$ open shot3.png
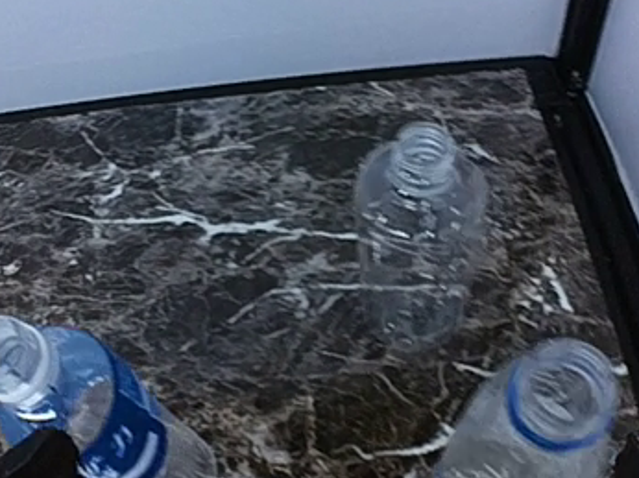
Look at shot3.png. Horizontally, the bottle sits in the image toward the right.
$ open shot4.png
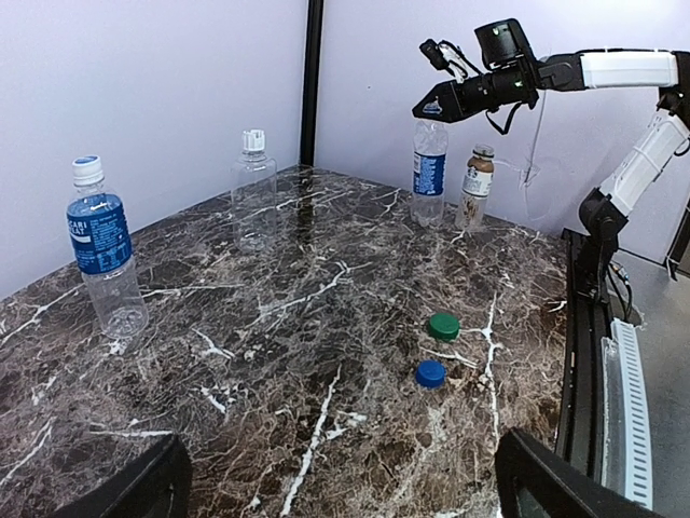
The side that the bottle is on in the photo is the left.
